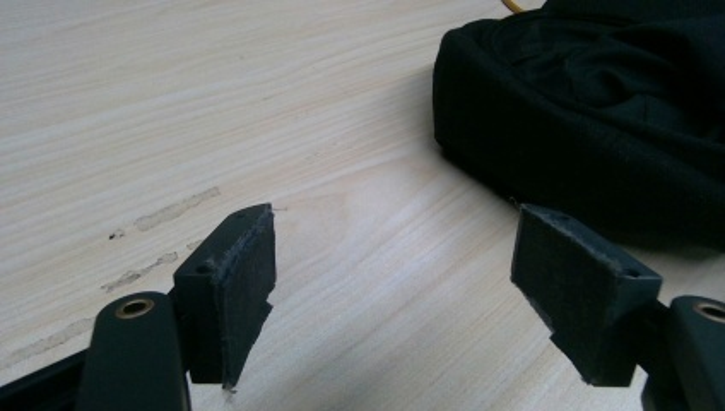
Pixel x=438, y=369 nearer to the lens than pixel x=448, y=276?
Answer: yes
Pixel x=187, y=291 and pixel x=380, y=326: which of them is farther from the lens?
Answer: pixel x=380, y=326
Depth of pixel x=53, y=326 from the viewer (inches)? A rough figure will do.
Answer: 5
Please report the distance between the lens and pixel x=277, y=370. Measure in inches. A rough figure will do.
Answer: 5
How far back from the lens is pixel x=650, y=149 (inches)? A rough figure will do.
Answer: 6
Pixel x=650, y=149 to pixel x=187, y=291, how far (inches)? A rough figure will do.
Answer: 7
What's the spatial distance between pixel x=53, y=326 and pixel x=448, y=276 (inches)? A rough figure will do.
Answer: 6
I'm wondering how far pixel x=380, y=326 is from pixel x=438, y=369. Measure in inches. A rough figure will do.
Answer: 1
